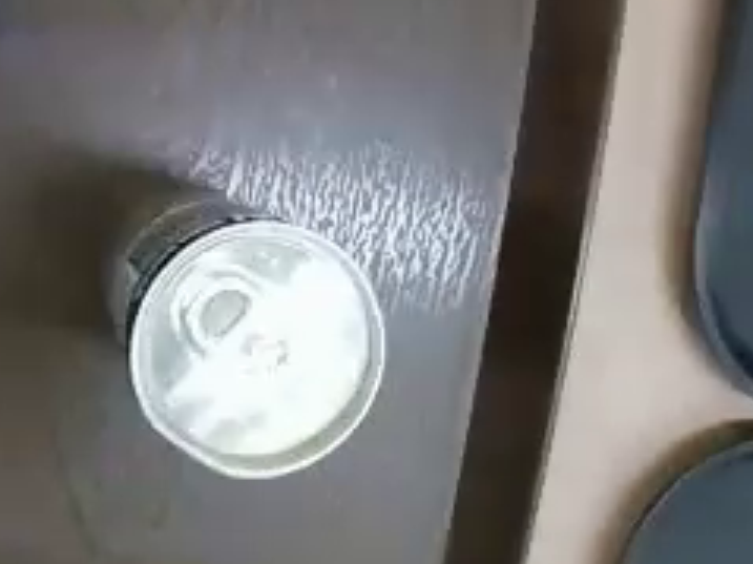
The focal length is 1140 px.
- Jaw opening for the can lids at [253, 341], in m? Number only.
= 0.052
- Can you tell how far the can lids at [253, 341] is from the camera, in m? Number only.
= 0.225
